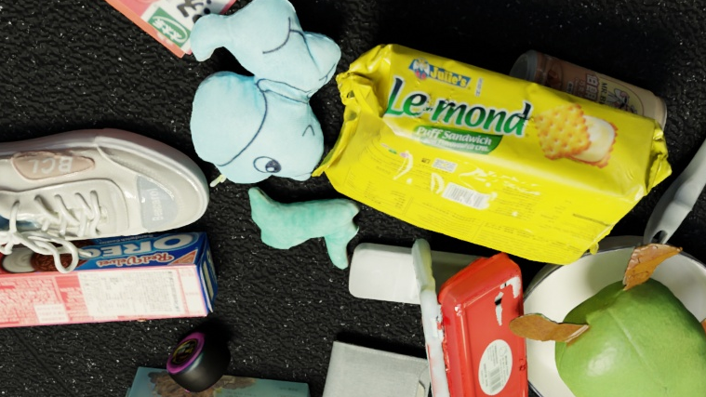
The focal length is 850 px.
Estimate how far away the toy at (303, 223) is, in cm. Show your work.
Edges: (251, 217), (357, 230)
Physical span ≈ 9.2 cm
Apparent span = sqrt((357 - 251)^2 + (230 - 217)^2) = 107 px
Depth = focal length * physical span / apparent span = 850 * 9.2 / 107 = 73.1 cm
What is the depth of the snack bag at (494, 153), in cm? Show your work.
Edges: (337, 76), (671, 174)
Physical span ≈ 26.0 cm
Apparent span = sqrt((671 - 337)^2 + (174 - 76)^2) = 348 px
Depth = focal length * physical span / apparent span = 850 * 26.0 / 348 = 63.5 cm
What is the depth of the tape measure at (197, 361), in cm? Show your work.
Edges: (217, 335), (180, 386)
Physical span ≈ 5.9 cm
Apparent span = sqrt((217 - 180)^2 + (386 - 335)^2) = 63 px
Depth = focal length * physical span / apparent span = 850 * 5.9 / 63 = 79.6 cm
